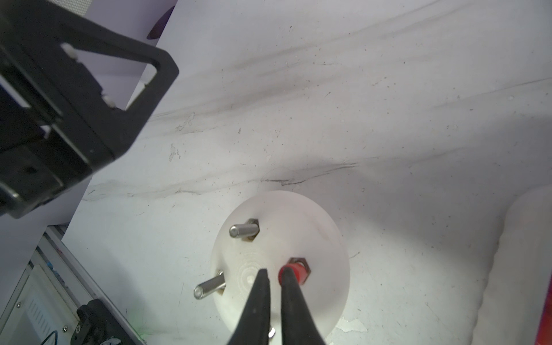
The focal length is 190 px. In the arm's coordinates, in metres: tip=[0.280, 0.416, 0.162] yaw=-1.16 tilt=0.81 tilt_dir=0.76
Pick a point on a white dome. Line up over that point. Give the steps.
White dome: pixel (298, 226)
Spot straight below the gripper: (314, 251)
Offset right in the picture ≈ 0.005 m (measured in the arm's xy plane; from this camera angle, the point appears left of the landing spot)
Offset up in the picture ≈ 0.023 m
Picture right, in the arm's axes = (cos(yaw), sin(yaw)) = (cos(-1.16), sin(-1.16)) = (0.399, -0.917)
Picture up, in the arm's axes = (-sin(yaw), cos(yaw)) = (0.917, 0.399)
Move = offset right × picture right + offset up × picture up = 0.005 × (0.399, -0.917) + 0.023 × (0.917, 0.399) = (0.023, 0.005) m
Target = tip + move = (0.280, 0.416) + (0.023, 0.005) = (0.303, 0.421) m
Length of the move = √(0.023² + 0.005²) = 0.024 m
Lined up already (within 0.02 m)? 0.024 ≥ 0.02, so no
